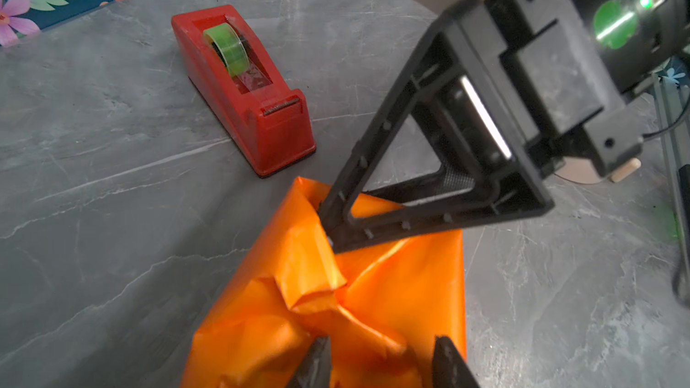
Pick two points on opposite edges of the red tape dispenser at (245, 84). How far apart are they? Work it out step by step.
True span ≈ 15.8 cm
Endpoints: (194, 12), (298, 159)
Apparent span = √((298 - 194)² + (159 - 12)²) = 180 px
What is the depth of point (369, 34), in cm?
44.3
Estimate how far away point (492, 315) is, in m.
0.251
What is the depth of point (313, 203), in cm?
12.3
